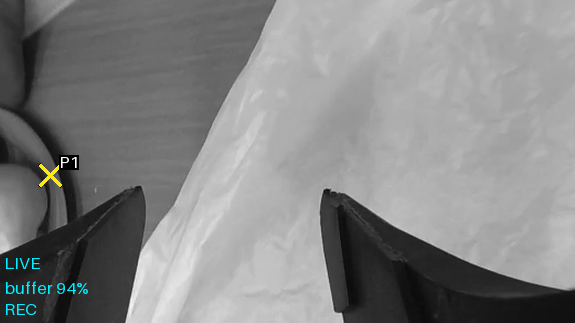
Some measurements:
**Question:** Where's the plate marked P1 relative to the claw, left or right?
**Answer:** left

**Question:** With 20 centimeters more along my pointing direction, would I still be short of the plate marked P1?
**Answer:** Nope

